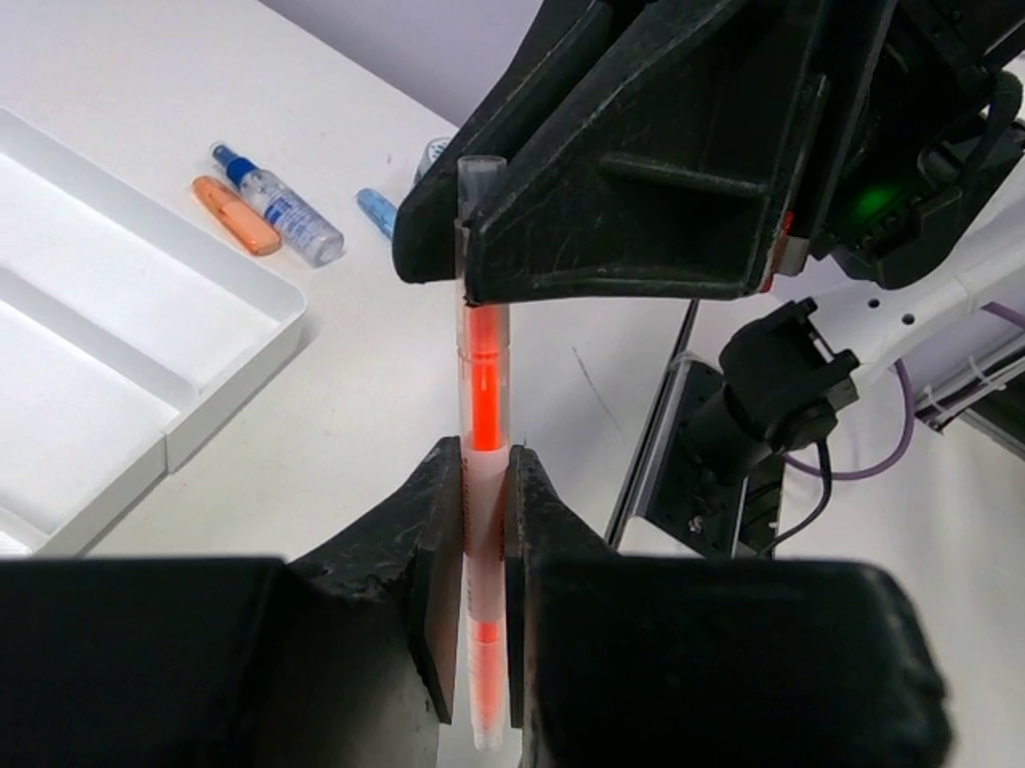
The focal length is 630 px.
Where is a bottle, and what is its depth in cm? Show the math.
Location: (290, 215)
Endpoints: (213, 147), (336, 258)
Span in pixels = √((336 - 213)² + (258 - 147)²) = 166 px
Physical span ≈ 13.4 cm
Distance = focal length · physical span / span in pixels = 630 · 13.4 / 166 = 50.9 cm
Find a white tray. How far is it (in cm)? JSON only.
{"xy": [144, 328], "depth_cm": 39.5}
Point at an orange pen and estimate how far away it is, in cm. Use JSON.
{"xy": [236, 216], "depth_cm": 47.2}
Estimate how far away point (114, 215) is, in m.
0.428
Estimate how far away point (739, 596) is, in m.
0.033
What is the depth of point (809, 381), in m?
0.404
